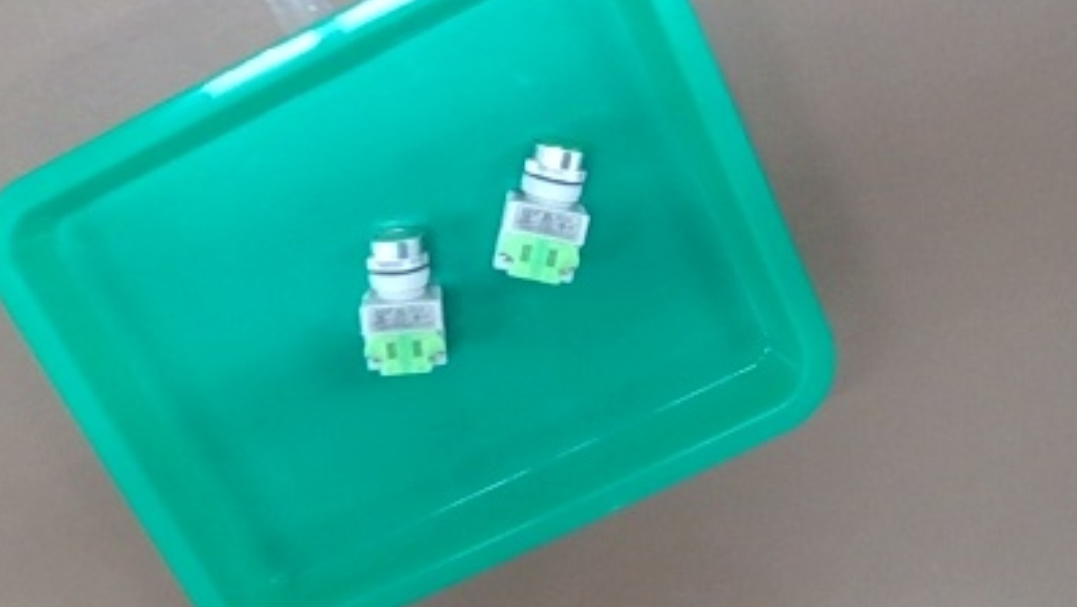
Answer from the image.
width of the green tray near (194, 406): 33.1 cm.
